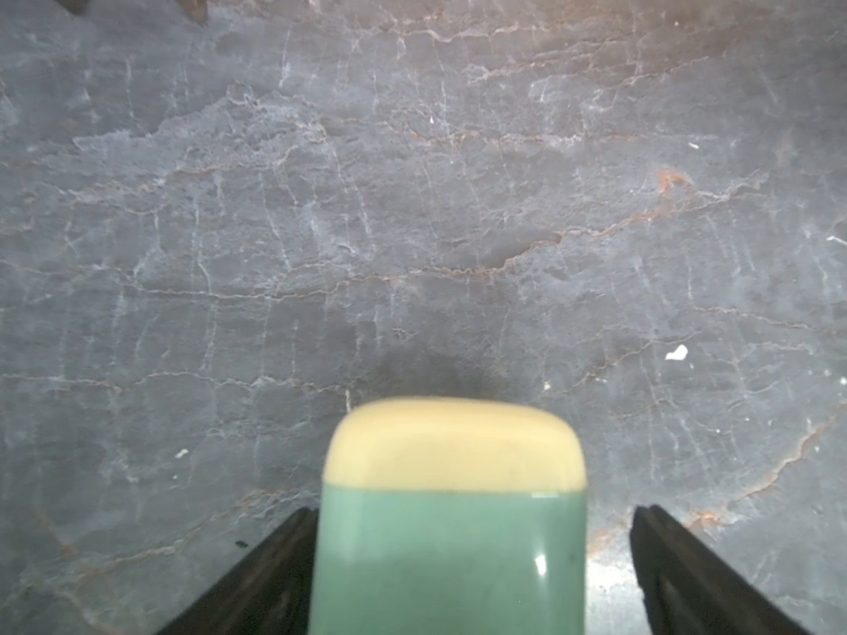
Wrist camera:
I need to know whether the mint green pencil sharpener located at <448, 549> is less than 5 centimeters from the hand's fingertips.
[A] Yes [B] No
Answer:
[A]
